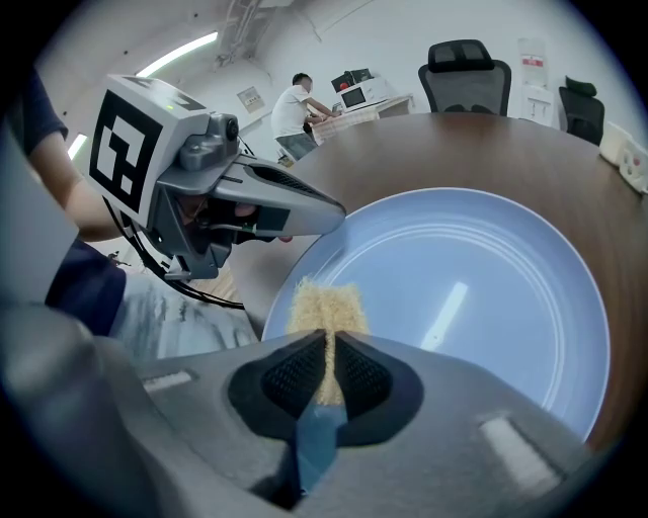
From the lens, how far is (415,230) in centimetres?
13.8

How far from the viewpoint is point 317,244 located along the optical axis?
15.0cm

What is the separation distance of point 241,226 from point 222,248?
3.9 cm

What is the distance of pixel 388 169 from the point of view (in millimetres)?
245

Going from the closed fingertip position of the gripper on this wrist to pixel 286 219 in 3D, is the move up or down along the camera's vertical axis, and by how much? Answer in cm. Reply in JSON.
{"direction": "up", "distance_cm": 7.9}

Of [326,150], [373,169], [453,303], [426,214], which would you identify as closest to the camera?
[453,303]

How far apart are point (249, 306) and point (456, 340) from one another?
0.229 m

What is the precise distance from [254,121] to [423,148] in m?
4.185

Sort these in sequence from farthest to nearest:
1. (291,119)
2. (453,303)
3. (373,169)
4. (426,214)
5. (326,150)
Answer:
(291,119), (326,150), (373,169), (426,214), (453,303)

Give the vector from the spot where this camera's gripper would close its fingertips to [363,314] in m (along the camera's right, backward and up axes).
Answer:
(0.039, -0.015, 0.004)

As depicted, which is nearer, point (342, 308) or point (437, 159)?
point (342, 308)

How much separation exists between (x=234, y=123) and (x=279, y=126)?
6.437 feet

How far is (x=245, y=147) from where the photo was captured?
2.863 metres

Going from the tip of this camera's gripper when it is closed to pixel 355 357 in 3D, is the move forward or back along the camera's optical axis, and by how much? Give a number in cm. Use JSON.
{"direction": "back", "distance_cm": 2.4}

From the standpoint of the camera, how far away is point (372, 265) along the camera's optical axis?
0.143 metres

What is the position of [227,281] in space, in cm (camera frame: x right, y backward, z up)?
(-125.3, -174.5, -33.9)

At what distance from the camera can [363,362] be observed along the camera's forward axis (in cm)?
7.4

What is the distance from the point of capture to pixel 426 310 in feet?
0.335

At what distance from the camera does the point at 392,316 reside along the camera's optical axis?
0.112 meters

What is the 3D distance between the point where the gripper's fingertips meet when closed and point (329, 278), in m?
0.053

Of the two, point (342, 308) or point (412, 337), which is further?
point (342, 308)

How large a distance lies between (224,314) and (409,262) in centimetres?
20.0

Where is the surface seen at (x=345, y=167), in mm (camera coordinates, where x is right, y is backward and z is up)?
(46, -325, 203)

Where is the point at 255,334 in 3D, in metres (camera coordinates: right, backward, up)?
(-0.084, -0.162, -0.095)

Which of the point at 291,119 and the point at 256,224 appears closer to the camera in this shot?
the point at 256,224

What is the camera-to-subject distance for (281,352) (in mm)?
71

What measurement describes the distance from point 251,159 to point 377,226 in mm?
139
